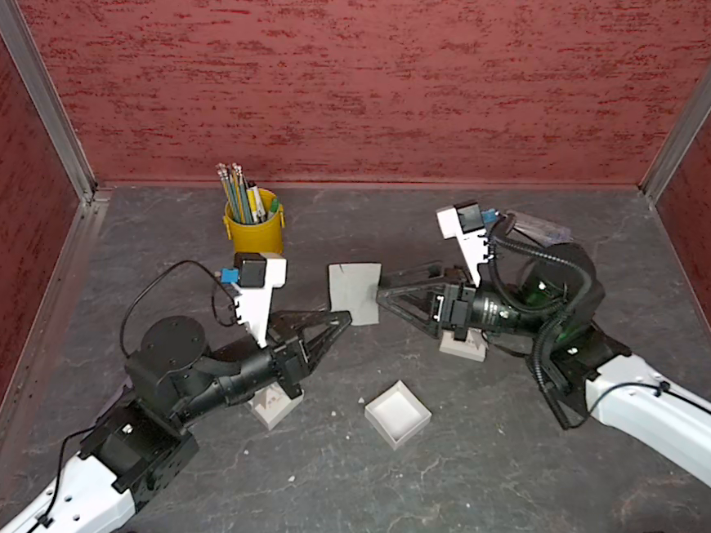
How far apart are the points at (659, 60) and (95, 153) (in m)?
1.090
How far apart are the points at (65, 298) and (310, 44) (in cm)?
64.2
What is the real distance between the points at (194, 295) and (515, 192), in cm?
68.1
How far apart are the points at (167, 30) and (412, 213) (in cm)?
56.5
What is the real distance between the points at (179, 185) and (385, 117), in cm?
45.6
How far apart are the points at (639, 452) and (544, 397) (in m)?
0.400
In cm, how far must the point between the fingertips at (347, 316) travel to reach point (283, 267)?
10.6
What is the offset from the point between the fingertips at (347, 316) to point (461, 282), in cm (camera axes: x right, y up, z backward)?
12.2, 3.9, 2.0
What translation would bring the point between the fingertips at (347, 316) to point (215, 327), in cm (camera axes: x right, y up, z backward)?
-13.6, -0.6, 4.7
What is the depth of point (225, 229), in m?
1.052
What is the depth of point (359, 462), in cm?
87.7
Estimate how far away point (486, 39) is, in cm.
99.6
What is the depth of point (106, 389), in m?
0.950
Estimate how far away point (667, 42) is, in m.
1.016
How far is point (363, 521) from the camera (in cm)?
82.7
